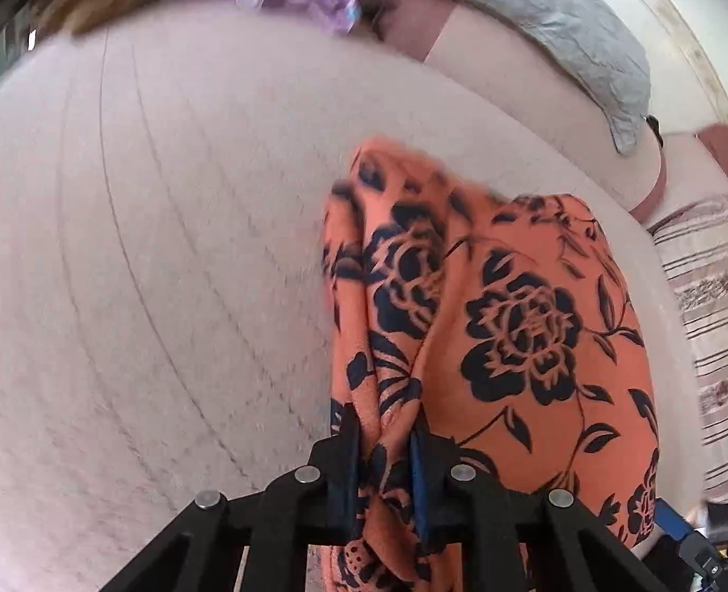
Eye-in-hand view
Depth of the quilted bed located at (143, 283) from the viewer?
12.8 centimetres
Depth of pixel (205, 287) from the viewer?
14.0 centimetres
Depth of pixel (280, 253) from the viewer?
16.5 centimetres
Depth of pixel (132, 221) from the viewer?
13.6 centimetres
Depth of pixel (352, 106) from the viewer?
24.8 centimetres
Depth of pixel (628, 274) from the viewer?
40.1 centimetres
In the actual world, the quilted bed located at (143, 283) is how far from pixel (205, 287)?
3.2 centimetres
What's the camera depth reading for pixel (272, 492)?
6.5 centimetres
